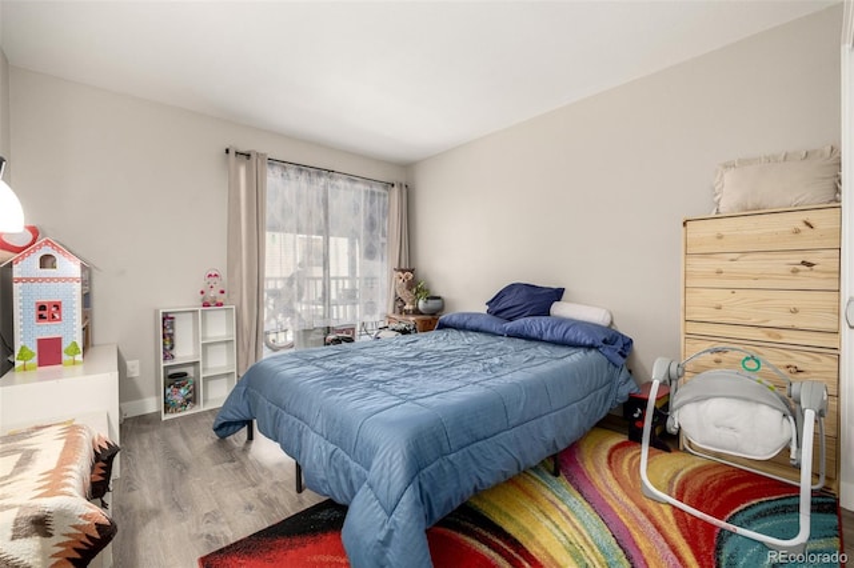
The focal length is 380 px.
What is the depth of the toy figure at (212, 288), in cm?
352.3
